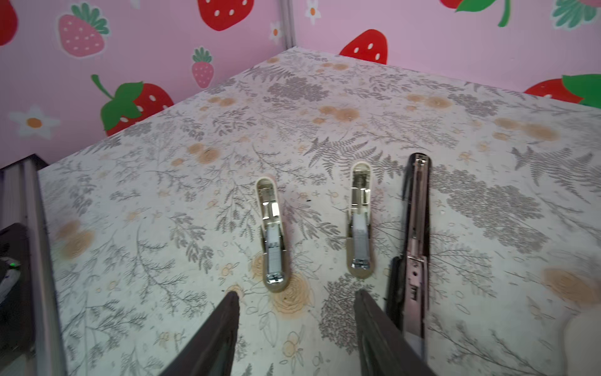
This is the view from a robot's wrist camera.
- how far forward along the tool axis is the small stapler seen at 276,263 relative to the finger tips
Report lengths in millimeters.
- That'd be 95mm.
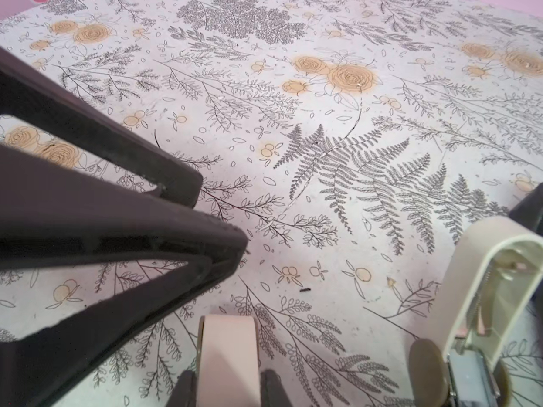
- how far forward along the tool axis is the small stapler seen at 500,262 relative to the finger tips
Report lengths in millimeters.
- That'd be 31mm.
